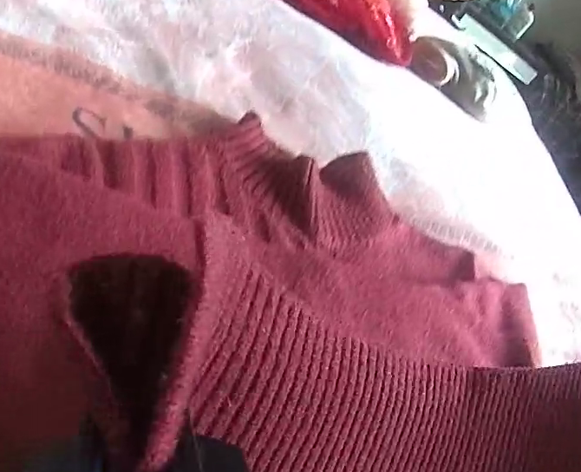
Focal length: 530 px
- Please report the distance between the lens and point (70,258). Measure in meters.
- 0.228 m
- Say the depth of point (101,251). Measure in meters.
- 0.240 m
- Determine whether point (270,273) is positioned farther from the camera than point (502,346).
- No
